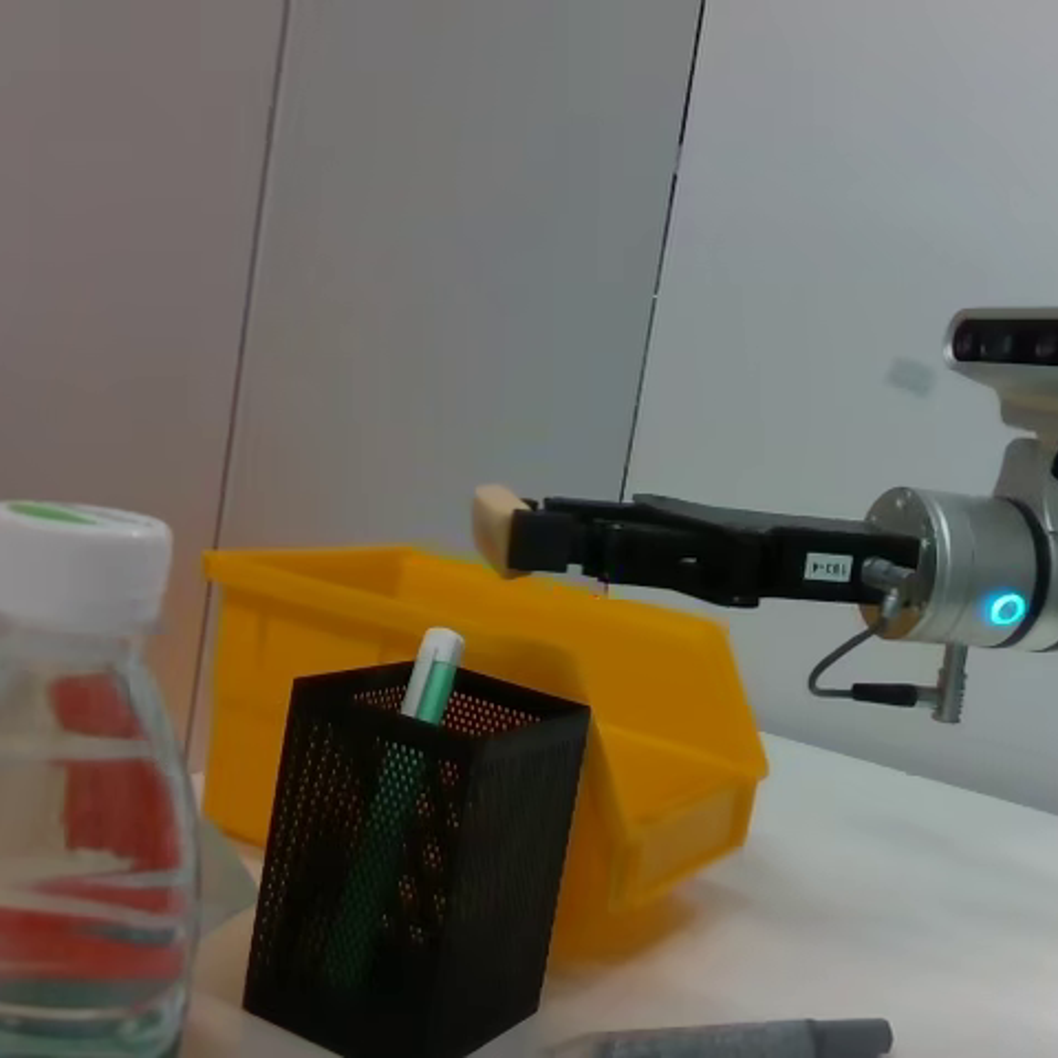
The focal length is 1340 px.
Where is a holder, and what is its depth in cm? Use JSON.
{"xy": [411, 884], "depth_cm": 40.9}
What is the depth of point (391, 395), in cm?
75.2
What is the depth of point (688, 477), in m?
1.012
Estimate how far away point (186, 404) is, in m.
0.617
